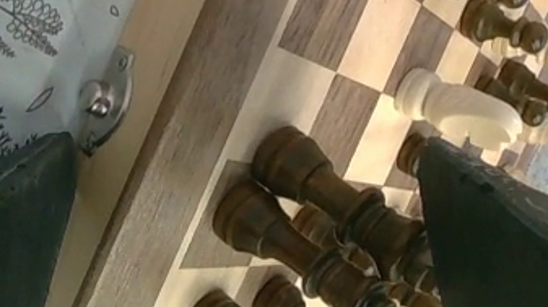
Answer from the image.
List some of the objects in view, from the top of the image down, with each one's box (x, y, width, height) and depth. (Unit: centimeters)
- white chess piece: [395, 68, 129, 83]; 19.5 cm
- dark brown chess piece: [252, 127, 179, 159]; 16.3 cm
- dark brown chess piece: [293, 205, 86, 71]; 17.1 cm

